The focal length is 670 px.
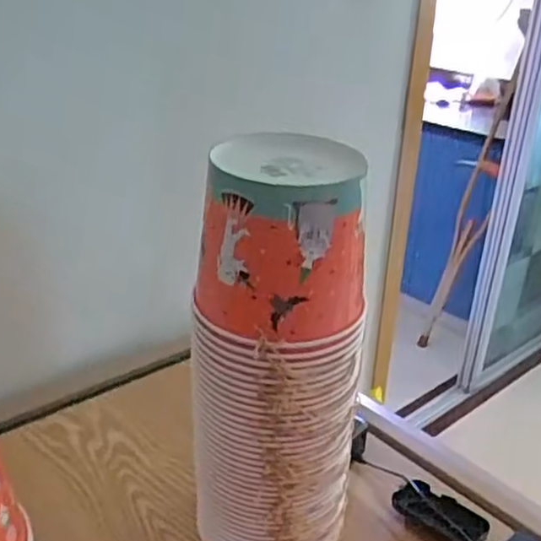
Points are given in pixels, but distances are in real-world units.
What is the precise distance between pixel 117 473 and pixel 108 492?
3.7 cm

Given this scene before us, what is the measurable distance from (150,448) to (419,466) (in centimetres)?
34.8

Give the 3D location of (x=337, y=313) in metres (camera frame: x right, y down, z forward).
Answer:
(0.057, 0.039, 0.572)

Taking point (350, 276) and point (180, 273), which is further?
point (180, 273)

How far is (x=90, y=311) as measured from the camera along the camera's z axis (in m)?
1.145

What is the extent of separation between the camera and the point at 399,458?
83.6 centimetres

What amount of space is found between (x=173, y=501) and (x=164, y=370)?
267mm

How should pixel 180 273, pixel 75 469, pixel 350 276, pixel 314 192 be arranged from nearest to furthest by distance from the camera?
pixel 314 192 → pixel 350 276 → pixel 75 469 → pixel 180 273

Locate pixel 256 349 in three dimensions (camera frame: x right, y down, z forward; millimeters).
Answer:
(-12, 68, 559)

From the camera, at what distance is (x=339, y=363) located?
59.0cm

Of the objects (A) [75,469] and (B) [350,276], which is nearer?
(B) [350,276]

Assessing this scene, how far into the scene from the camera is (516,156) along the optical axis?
6.942 ft

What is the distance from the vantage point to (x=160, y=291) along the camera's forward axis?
116.9 cm

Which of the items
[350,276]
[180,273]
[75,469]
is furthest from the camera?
[180,273]

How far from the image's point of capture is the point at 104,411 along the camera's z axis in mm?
915

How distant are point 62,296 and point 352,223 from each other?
711 mm

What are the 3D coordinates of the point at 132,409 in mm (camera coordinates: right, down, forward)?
(-191, 197, 923)

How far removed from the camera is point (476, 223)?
7.544ft

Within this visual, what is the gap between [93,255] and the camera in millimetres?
1135

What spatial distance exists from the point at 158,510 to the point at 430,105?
227.1cm

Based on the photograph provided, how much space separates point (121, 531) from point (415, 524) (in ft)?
1.081

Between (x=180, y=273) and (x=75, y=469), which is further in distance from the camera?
(x=180, y=273)

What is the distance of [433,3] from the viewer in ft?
8.944
